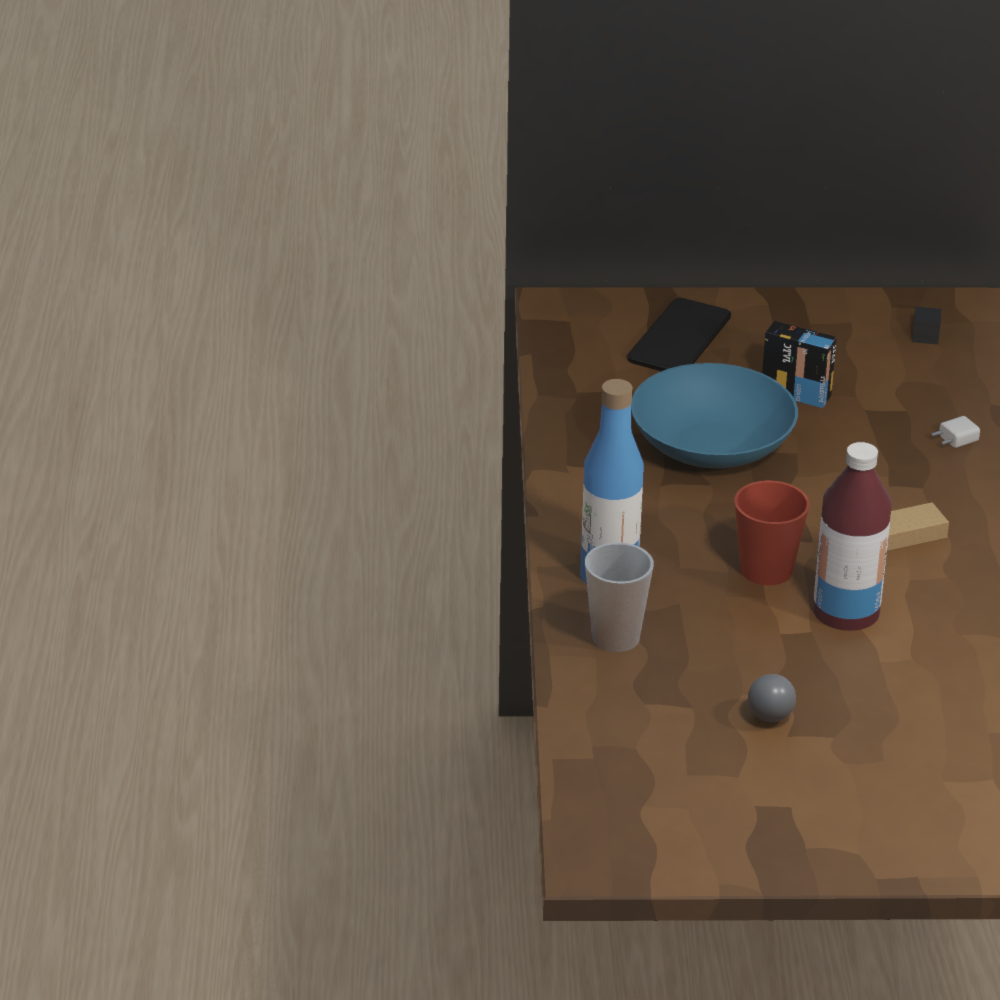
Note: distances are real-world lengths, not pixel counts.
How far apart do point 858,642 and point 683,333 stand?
59.0 centimetres

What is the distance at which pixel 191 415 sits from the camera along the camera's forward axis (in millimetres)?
4560

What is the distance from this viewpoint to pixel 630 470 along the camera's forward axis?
2941 millimetres

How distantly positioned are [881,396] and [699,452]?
293 mm

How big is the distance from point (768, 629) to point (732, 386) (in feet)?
1.342

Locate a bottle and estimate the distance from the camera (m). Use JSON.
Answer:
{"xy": [853, 544], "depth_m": 2.908}

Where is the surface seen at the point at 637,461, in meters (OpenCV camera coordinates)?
(0.138, -0.039, 2.947)

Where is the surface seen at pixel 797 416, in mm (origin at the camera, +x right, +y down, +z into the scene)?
(325, -91, 3202)

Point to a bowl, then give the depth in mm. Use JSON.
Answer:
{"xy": [714, 414], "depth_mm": 3280}

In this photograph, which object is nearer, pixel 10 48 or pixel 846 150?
pixel 846 150

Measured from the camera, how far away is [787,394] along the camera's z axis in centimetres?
324.0

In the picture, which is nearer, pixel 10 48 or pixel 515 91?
pixel 515 91

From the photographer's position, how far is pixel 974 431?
3.240 m

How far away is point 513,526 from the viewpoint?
12.424 feet

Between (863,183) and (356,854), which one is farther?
(356,854)

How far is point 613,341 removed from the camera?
11.202 feet

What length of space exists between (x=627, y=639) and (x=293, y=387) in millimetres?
1789

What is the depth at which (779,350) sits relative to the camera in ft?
10.788

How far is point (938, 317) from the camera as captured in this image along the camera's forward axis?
3.409m
